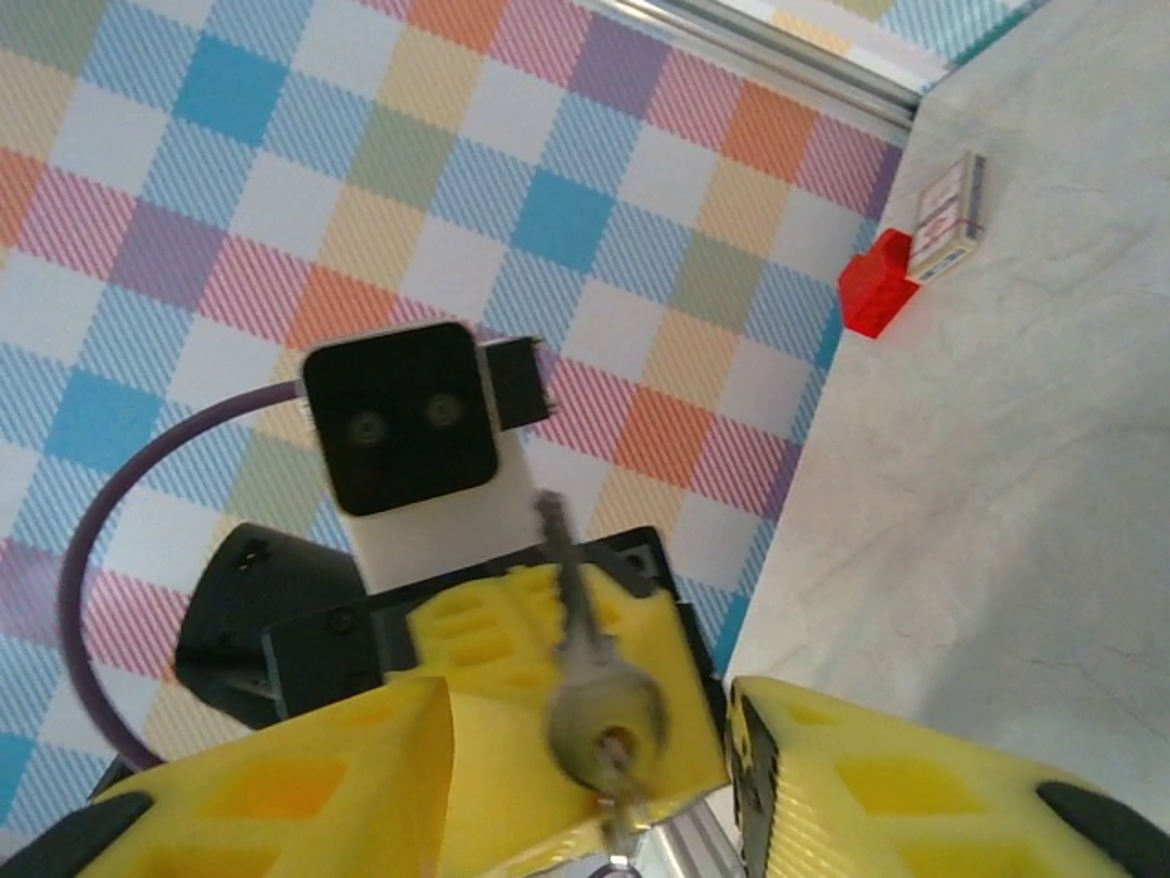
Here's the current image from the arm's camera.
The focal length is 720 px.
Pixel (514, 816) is 27.2 centimetres above the table.
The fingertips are 26.9 centimetres off the table.
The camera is 29.4 centimetres above the table.
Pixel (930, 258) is 1.8 centimetres above the table.
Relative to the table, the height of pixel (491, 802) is 27.5 centimetres.
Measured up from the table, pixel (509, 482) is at 28.3 centimetres.
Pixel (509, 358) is 29.4 centimetres above the table.
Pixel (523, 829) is 27.1 centimetres above the table.
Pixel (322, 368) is 33.2 centimetres above the table.
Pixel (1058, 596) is 0.0 centimetres above the table.
